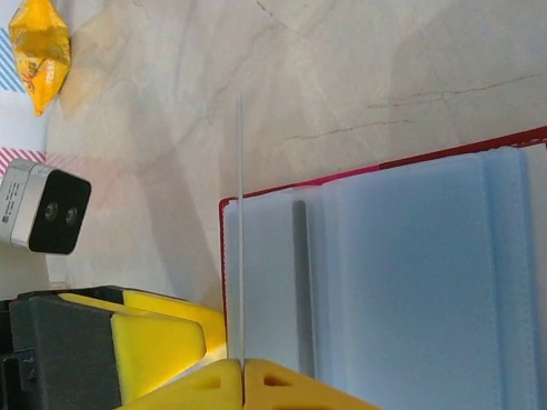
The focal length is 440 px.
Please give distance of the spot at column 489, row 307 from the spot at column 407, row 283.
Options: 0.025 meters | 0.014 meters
0.025 meters
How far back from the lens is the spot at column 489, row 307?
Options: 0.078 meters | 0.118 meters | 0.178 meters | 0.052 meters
0.118 meters
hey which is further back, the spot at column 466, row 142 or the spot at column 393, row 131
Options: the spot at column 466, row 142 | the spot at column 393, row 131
the spot at column 393, row 131
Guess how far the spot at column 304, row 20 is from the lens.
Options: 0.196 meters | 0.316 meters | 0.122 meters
0.196 meters
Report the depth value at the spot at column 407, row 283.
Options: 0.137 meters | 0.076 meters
0.137 meters
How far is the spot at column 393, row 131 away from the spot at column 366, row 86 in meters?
0.022 meters.
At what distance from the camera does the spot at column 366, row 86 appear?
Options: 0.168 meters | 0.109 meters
0.168 meters
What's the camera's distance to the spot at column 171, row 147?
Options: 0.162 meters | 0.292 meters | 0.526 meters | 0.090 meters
0.292 meters
